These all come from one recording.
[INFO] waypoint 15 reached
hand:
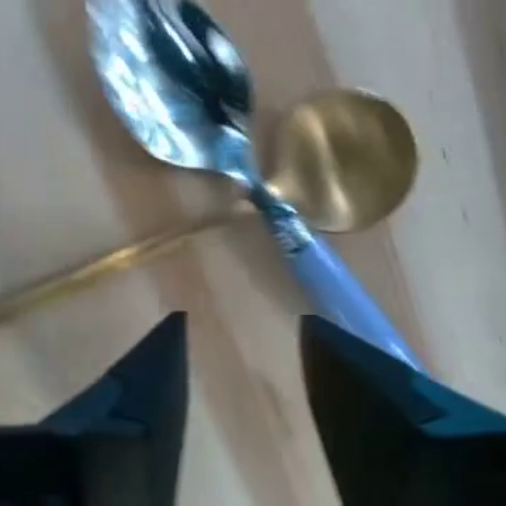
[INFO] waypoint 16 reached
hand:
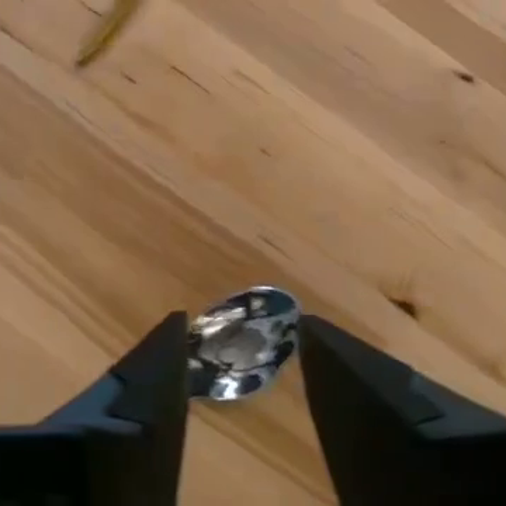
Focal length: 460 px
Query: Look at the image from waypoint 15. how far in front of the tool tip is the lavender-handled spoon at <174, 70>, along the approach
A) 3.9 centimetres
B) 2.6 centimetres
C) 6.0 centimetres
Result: A) 3.9 centimetres
